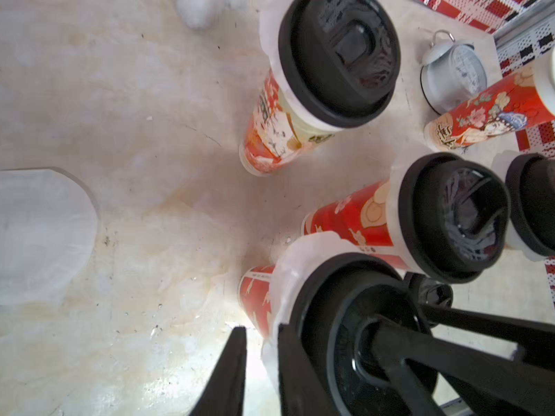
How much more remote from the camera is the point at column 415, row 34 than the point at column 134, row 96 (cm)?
Along the depth axis, the point at column 415, row 34 lies beyond the point at column 134, row 96 by 24.2 cm.
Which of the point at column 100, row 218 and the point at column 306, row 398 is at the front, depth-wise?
Weighing the point at column 100, row 218 against the point at column 306, row 398 for camera distance, the nearer is the point at column 306, row 398.
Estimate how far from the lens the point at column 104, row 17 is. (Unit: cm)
The distance from the camera to the point at column 104, row 17 is 26.1 cm.
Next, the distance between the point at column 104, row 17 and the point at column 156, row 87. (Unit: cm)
The Euclidean distance from the point at column 104, row 17 to the point at column 156, row 87 measures 9.6 cm.
